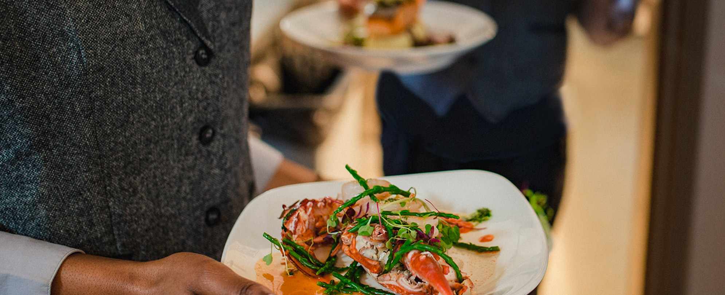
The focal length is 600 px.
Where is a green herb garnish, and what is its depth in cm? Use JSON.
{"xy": [476, 247], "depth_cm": 48.7}
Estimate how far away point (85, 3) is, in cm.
49.2
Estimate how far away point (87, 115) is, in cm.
50.2
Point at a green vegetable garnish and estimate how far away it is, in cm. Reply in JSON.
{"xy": [371, 194], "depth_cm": 49.0}
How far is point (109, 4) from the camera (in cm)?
50.5
